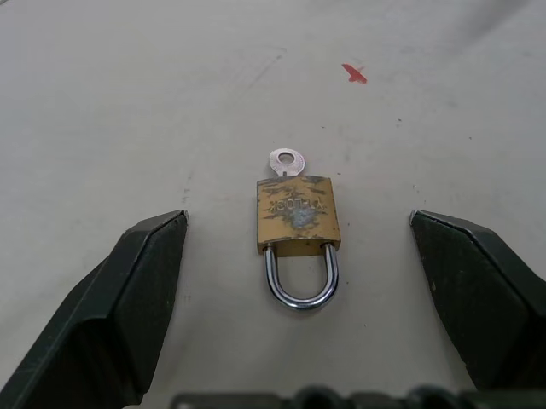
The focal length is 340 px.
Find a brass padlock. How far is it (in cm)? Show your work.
Location: (296, 204)
Edges: (257, 229), (337, 228)
Span in pixels = sqrt((337 - 257)**2 + (229 - 228)**2) = 80 px
Physical span ~ 2.2 cm
Distance from the camera = focal length * physical span / span in pixels = 340 * 2.2 / 80 = 9.4 cm
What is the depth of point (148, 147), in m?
0.119
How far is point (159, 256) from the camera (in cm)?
8.0
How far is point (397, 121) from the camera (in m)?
0.123
